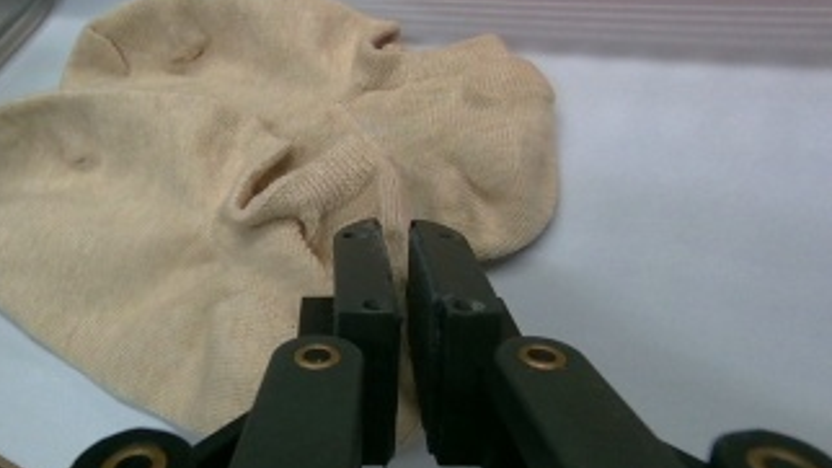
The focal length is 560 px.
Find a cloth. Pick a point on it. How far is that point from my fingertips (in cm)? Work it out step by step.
Where the fingertips would meet: at (394, 270), depth ≈ 11.2 cm
Cloth: at (231, 187), depth ≈ 14.5 cm
Forward = object depth - fingertip depth = 14.5 - 11.2 = 3.3 cm
Right of the fingertips ≈ -3.9 cm
Down from the fingertips ≈ -2.0 cm
Straight-line distance = √(forward² + right² + down²) = √(3.3² + (-3.9)² + (-2.0)²) = 5.5 cm
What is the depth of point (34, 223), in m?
0.171
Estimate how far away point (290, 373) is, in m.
0.068
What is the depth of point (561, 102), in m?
0.156
